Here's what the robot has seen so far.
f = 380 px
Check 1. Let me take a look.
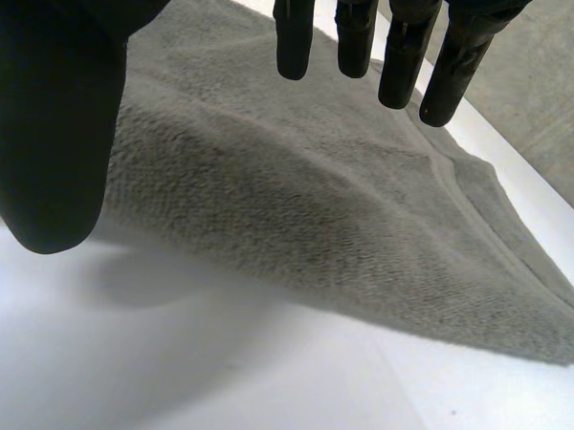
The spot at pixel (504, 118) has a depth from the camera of 0.628 meters.
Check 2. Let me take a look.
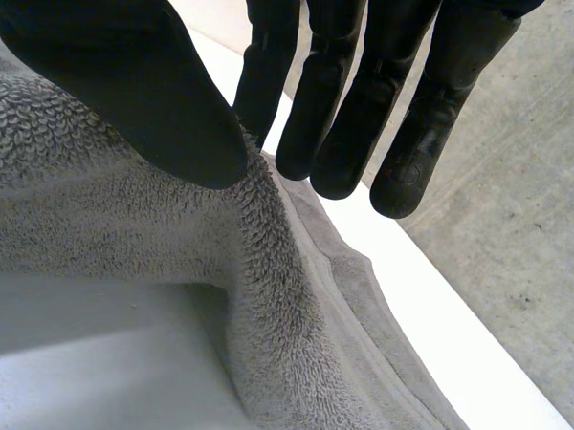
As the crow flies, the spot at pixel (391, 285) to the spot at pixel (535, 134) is 0.360 meters.
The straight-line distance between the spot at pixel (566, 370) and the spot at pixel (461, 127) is 0.412 meters.
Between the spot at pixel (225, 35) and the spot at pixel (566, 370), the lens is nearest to the spot at pixel (566, 370).
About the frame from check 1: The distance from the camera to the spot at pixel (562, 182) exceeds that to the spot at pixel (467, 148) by 0.101 meters.
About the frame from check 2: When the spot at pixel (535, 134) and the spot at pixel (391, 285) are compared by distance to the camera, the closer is the spot at pixel (391, 285).
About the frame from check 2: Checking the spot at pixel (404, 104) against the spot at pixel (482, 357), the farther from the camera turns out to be the spot at pixel (404, 104).
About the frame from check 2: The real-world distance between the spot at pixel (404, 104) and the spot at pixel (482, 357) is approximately 0.463 meters.
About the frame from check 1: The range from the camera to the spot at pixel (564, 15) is 0.558 meters.
